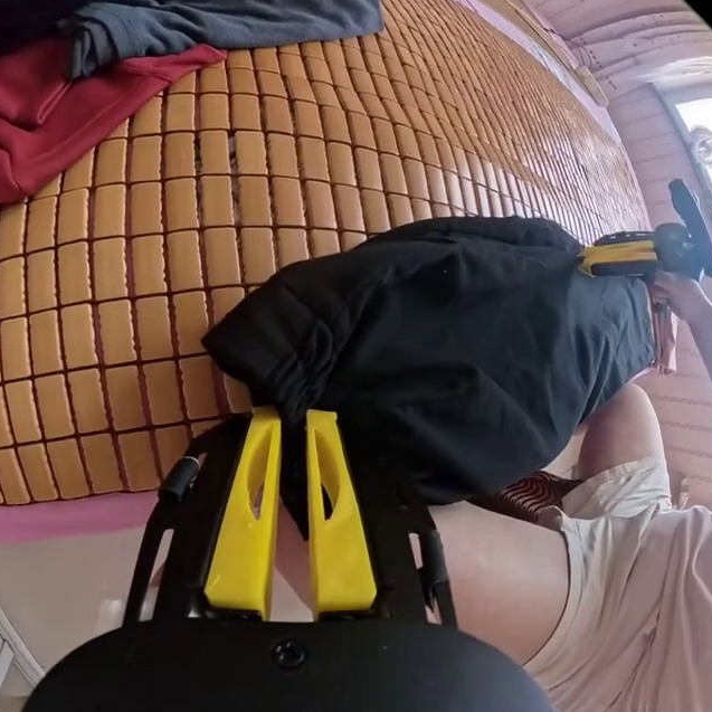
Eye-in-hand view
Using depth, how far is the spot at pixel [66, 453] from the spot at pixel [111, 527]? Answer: 6.5 centimeters
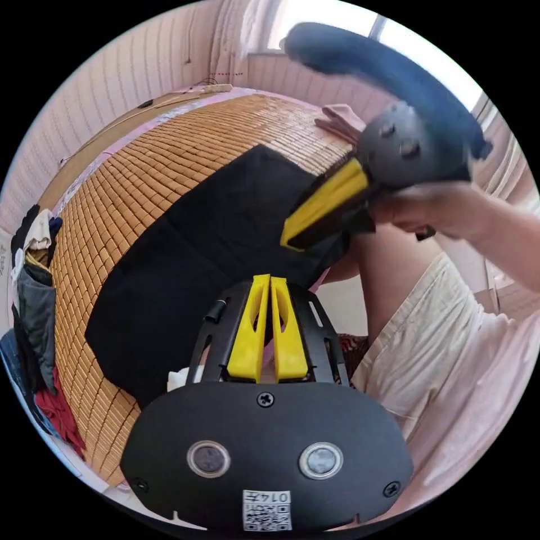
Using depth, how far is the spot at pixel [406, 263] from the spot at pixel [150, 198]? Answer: 58.4 centimeters
